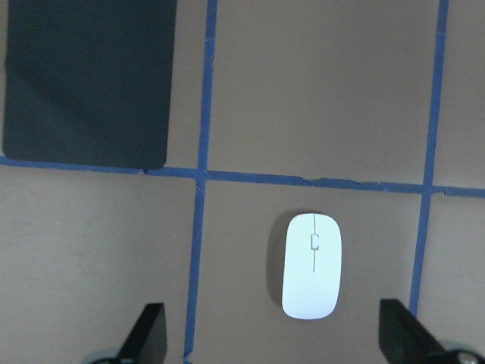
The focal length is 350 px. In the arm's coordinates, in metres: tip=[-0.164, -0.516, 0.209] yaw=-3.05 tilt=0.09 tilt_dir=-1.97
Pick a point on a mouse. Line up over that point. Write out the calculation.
Mouse: pixel (314, 236)
Spot straight below the gripper: (249, 233)
Gap right in the picture ≈ 0.062 m
Gap up in the picture ≈ -0.001 m
Picture right, in the arm's axes = (cos(yaw), sin(yaw)) = (cos(-3.05), sin(-3.05)) = (-0.996, -0.091)
Picture up, in the arm's axes = (-sin(yaw), cos(yaw)) = (0.091, -0.996)
Move = gap right × picture right + gap up × picture up = 0.062 × (-0.996, -0.091) + (-0.001) × (0.091, -0.996) = (-0.062, -0.005) m
New position = tip + move = (-0.164, -0.516) + (-0.062, -0.005) = (-0.226, -0.521) m
Distance to move = √((-0.062)² + (-0.005)²) = 0.062 m
Lined up to begin with (within 0.02 m)? 0.062 ≥ 0.02, so no
